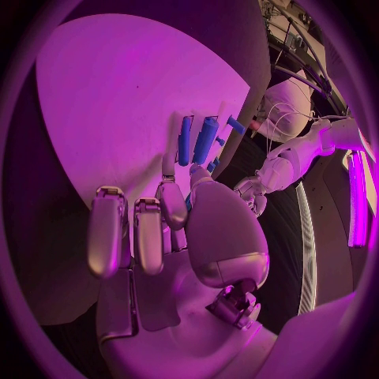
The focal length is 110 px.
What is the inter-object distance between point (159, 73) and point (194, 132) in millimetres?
76

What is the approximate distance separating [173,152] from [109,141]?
0.261 feet

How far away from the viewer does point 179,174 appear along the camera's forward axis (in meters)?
0.20

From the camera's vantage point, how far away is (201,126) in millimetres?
129

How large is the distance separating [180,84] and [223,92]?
0.11 m

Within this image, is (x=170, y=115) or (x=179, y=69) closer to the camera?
(x=179, y=69)

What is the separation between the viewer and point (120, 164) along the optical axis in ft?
0.29

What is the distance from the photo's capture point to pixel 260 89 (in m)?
0.32

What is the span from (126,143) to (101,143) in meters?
0.02

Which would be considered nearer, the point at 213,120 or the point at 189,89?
the point at 189,89

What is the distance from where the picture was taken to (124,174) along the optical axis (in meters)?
0.10

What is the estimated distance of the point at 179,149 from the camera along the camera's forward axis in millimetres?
125

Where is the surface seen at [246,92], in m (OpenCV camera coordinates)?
(0.172, -0.221, 0.229)

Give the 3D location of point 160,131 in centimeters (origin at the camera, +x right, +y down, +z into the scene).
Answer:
(-2.8, -4.9, 10.6)

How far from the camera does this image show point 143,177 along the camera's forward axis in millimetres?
127

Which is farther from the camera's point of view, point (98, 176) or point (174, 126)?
point (174, 126)

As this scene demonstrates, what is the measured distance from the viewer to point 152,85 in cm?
6.8

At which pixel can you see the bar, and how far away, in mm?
[186,141], 119 mm
